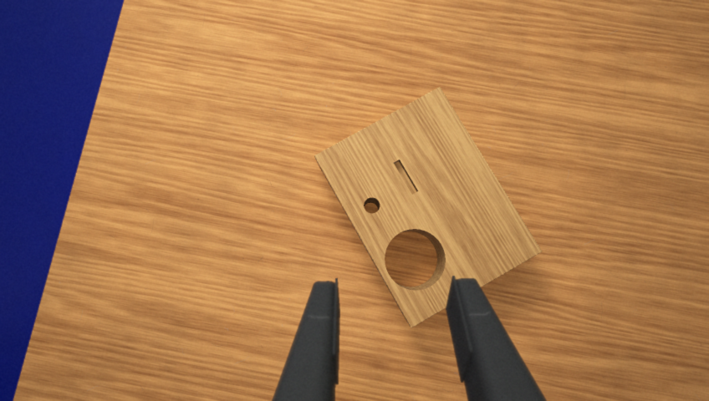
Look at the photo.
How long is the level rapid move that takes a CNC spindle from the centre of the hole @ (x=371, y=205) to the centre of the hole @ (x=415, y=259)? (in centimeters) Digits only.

6.1

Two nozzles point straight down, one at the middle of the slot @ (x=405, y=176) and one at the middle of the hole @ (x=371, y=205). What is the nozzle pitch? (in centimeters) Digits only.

4.0

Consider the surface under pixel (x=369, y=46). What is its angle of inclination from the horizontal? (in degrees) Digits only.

0

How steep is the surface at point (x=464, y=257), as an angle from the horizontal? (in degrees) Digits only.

0

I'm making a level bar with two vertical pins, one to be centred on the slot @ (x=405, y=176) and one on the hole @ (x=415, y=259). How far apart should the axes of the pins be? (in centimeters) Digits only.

7.4

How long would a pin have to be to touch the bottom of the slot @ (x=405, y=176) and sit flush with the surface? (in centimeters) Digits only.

0.7

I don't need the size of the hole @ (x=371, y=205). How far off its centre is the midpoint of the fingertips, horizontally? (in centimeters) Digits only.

5.5

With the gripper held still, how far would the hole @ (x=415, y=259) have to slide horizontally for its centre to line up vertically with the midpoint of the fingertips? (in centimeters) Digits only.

4.0

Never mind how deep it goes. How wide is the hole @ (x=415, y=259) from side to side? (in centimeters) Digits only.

5.3

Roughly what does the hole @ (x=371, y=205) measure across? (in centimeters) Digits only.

1.4

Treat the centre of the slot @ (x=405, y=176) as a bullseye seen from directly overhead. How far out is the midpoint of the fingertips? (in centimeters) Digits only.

8.7

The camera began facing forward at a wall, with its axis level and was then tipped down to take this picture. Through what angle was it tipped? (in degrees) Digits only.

83

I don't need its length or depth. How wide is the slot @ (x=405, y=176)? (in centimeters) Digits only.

0.6

